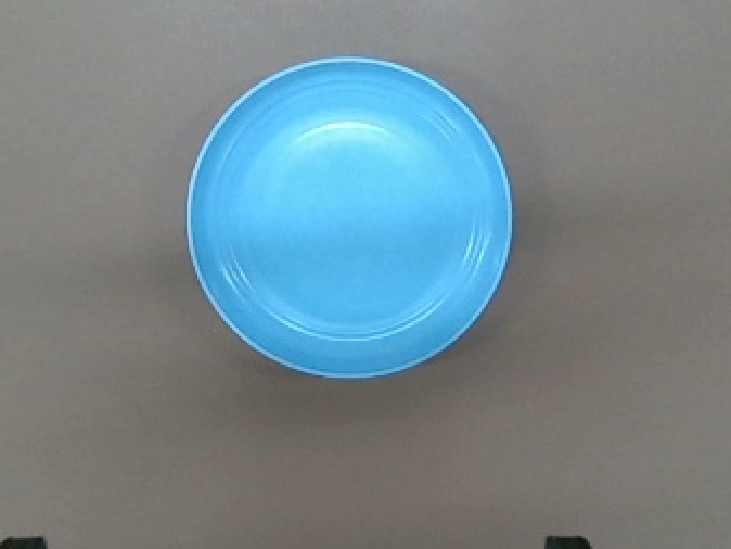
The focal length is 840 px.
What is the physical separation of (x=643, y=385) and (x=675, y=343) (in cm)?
3.4

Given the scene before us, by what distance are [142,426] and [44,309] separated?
0.10 m

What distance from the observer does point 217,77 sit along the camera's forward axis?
0.51 metres

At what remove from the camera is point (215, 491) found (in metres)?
0.57

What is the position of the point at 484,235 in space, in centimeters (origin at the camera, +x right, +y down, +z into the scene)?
(7.3, -2.4, 51.7)

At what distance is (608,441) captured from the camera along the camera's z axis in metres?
0.57

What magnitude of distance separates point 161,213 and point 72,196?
57mm

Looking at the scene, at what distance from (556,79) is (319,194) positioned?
0.16 m

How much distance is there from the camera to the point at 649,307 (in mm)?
546

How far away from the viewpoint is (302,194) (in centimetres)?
51.8

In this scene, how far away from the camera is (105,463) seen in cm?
56.5

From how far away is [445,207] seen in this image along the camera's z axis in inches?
20.46

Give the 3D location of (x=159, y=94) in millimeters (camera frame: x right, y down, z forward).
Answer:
(-127, -111, 510)

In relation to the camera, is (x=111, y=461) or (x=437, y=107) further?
(x=111, y=461)

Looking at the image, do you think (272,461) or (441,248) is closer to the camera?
(441,248)

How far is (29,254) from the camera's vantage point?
532 mm

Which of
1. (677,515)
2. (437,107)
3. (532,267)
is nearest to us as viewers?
(437,107)

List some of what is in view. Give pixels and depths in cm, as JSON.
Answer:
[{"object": "blue plate", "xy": [350, 218], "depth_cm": 52.2}]
